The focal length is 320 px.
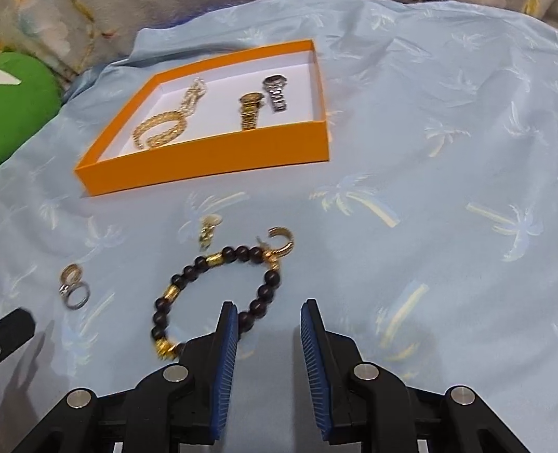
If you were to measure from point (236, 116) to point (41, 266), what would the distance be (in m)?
0.216

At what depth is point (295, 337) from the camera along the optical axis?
134 mm

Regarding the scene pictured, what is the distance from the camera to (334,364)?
0.268ft

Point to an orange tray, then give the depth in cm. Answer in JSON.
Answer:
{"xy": [210, 160], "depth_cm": 21.7}

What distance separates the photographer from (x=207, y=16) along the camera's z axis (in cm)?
43.2

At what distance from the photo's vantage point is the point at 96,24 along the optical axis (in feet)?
1.454

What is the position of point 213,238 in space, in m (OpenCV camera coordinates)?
(-0.038, 0.007, 0.184)

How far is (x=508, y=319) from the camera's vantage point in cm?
11.4

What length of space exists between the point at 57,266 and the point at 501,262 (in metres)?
0.283

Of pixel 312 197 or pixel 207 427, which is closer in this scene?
pixel 207 427

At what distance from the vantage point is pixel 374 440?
54mm

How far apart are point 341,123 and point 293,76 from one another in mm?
123

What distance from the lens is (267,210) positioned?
19.2 centimetres

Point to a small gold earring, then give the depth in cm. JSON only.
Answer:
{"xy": [210, 227], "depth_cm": 19.0}

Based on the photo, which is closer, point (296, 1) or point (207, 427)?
point (207, 427)

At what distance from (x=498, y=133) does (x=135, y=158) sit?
10.92 inches

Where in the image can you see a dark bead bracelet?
(191, 271)

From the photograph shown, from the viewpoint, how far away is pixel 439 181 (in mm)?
180

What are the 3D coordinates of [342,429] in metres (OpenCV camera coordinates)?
(0.015, 0.047, 0.062)

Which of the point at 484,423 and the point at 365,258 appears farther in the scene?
the point at 365,258

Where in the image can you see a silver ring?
(77,294)
